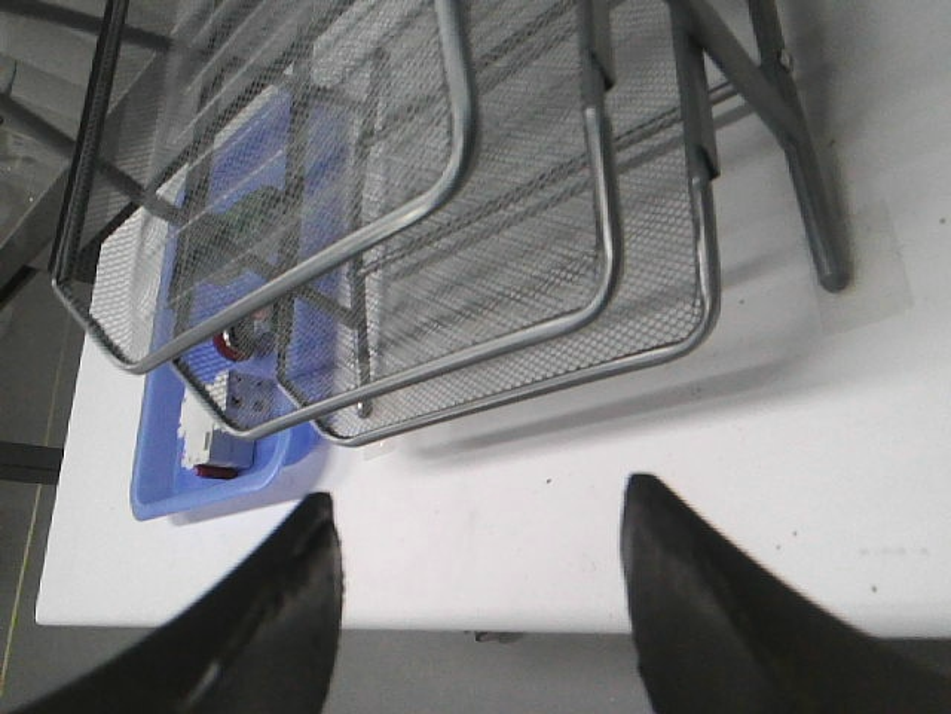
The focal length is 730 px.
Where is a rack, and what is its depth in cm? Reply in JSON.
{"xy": [407, 214], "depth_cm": 19.6}
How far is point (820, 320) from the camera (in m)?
0.271
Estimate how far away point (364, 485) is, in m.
0.447
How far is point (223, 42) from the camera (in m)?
0.361
